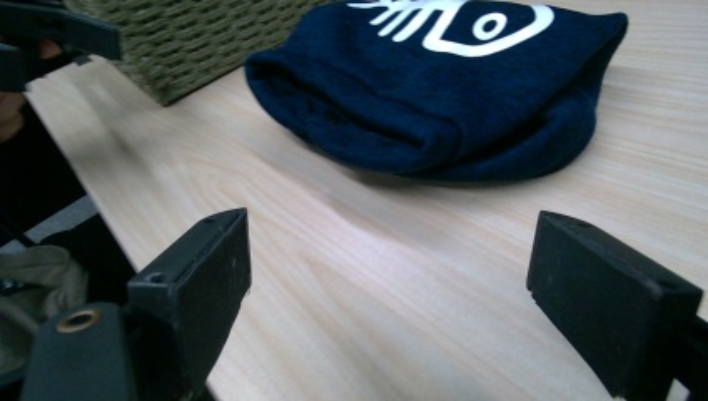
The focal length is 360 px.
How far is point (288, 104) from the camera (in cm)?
23.5
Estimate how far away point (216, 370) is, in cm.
15.3
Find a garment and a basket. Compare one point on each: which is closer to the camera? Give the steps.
Garment: at (451, 92), depth ≈ 19.7 cm
Basket: at (192, 42), depth ≈ 35.1 cm
Depths: 19.7 < 35.1
Closer: garment
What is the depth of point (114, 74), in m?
0.473
